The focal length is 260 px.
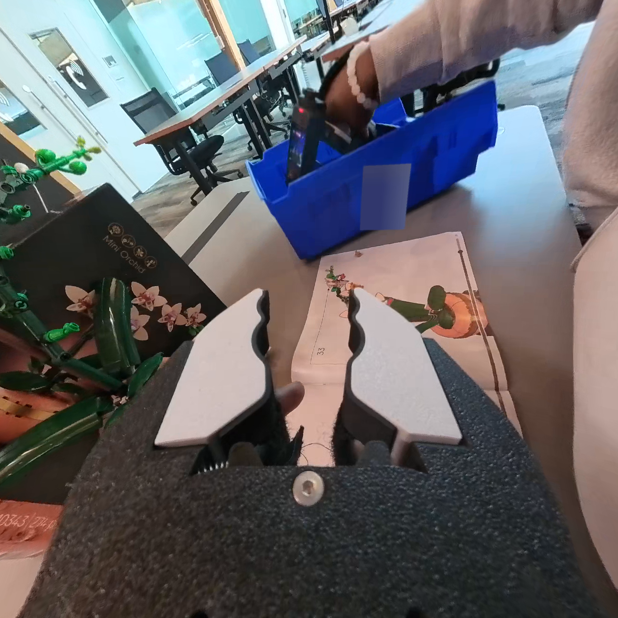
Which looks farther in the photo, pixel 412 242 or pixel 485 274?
pixel 412 242

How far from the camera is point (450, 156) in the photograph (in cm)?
31.9

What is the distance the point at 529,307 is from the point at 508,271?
1.83 inches

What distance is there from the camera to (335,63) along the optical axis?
1.096ft

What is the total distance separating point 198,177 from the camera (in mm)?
2317

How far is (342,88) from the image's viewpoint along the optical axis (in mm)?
325

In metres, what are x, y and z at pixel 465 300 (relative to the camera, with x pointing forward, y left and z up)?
(0.248, -0.150, 0.008)

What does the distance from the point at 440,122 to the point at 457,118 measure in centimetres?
2.0

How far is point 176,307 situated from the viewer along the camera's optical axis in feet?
0.969

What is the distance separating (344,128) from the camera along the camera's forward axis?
1.171 ft

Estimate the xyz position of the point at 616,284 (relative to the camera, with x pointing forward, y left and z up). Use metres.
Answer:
(0.150, -0.178, 0.014)

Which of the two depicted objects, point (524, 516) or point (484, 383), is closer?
point (524, 516)

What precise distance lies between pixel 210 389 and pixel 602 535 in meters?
0.203

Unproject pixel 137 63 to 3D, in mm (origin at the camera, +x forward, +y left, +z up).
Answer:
(4152, 2750, 3925)

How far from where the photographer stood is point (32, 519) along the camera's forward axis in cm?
20.4

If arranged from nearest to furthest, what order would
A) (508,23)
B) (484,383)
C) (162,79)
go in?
(484,383) → (508,23) → (162,79)

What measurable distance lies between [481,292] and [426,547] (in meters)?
0.257

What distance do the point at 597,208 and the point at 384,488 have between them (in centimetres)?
30.8

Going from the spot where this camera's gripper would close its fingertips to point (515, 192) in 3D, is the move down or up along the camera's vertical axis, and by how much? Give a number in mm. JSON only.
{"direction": "up", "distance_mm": 133}

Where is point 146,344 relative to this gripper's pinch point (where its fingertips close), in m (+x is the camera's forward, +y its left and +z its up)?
(0.125, 0.169, -0.045)

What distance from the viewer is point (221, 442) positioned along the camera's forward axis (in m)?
0.064

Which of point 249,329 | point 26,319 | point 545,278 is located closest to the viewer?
point 249,329

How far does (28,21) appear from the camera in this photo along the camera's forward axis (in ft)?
10.480

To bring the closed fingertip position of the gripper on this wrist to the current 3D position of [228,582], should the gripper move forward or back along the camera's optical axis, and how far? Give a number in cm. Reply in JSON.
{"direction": "back", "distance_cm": 10.5}

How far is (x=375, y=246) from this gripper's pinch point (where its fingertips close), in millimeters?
234

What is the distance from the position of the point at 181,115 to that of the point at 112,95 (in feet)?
10.065

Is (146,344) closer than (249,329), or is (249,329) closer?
(249,329)
